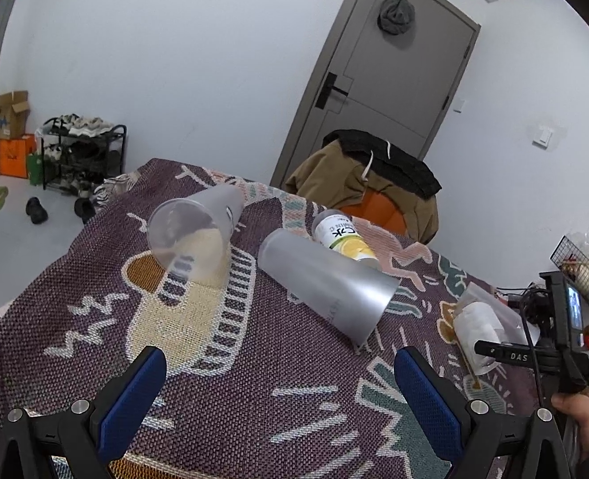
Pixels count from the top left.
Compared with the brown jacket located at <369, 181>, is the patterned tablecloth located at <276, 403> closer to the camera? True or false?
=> true
